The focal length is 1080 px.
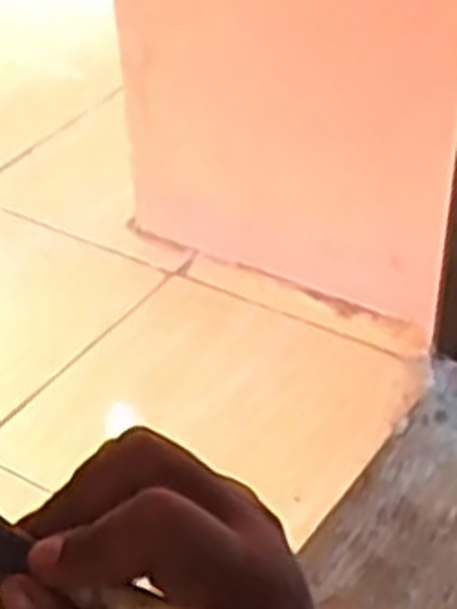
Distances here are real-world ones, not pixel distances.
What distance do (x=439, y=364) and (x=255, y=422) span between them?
0.212 m

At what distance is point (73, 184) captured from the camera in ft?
5.196

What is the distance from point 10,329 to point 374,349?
0.442 metres

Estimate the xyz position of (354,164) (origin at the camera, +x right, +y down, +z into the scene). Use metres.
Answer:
(0.140, -0.154, 1.243)

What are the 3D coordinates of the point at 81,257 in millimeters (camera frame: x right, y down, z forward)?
(-199, -63, 1477)

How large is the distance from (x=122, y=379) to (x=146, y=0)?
1.435 ft

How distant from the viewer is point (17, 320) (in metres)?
1.343

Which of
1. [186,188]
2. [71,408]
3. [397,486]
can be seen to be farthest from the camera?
[186,188]

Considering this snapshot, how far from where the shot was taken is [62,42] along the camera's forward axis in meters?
1.865

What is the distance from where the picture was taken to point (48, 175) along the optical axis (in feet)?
5.287

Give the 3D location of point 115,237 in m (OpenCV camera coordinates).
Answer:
(-0.156, -0.092, 1.515)

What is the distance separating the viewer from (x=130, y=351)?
4.271 feet

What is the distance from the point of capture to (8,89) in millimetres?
1853

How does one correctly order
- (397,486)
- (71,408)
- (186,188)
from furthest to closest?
(186,188), (71,408), (397,486)

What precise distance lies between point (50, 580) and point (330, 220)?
1003mm

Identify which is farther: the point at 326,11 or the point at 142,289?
the point at 142,289

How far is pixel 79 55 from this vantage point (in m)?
1.852

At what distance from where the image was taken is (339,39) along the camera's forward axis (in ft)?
3.935

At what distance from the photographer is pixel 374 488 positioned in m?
1.094

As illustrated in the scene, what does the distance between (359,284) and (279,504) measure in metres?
0.324

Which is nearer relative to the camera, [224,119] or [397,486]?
[397,486]

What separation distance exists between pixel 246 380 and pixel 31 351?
10.20 inches
